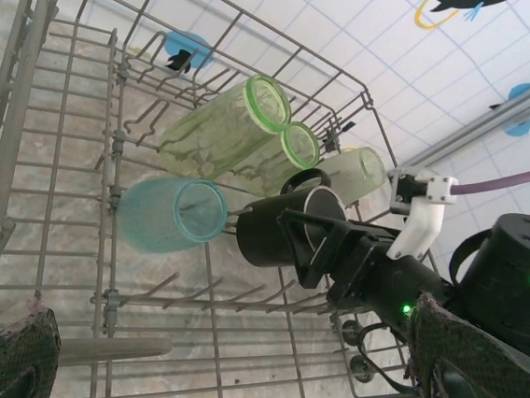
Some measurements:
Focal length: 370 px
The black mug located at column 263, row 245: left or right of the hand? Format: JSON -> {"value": "right"}
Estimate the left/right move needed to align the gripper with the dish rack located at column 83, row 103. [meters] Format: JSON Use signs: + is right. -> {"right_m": -0.185}
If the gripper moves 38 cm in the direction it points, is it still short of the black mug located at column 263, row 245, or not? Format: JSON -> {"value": false}
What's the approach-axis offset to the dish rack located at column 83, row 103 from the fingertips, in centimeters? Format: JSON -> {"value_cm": 38.5}
